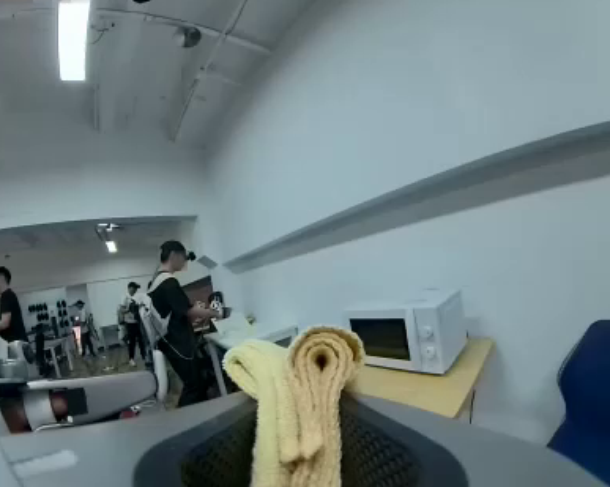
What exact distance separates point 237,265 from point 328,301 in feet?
5.215

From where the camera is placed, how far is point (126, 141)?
2.582 m

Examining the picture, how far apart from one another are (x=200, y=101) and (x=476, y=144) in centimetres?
273.3

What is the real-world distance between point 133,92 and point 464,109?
310.9 centimetres

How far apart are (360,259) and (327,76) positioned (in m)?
1.244

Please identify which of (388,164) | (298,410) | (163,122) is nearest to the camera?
(298,410)

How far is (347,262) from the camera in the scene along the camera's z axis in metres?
1.586

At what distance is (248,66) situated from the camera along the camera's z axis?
6.915 feet

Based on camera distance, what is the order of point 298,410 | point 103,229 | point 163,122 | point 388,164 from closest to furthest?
point 298,410, point 388,164, point 163,122, point 103,229

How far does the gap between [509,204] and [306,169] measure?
122.4 centimetres

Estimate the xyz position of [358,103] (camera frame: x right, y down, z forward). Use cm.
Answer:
(30.6, -82.2, 130.0)

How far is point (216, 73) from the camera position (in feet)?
6.844

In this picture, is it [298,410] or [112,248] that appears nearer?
[298,410]

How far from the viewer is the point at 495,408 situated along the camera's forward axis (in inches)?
31.55

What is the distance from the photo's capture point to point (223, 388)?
74.89 inches

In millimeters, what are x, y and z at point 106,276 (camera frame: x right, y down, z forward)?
(-4802, 652, 4751)

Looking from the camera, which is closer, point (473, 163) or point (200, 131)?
point (473, 163)

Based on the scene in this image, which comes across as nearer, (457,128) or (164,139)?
(457,128)

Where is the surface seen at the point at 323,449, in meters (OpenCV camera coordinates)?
(0.008, 0.083, 0.074)

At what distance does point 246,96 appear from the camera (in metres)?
2.325

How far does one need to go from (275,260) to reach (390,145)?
4.870ft

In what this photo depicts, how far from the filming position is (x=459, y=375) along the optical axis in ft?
2.187

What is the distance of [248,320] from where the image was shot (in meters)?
2.466
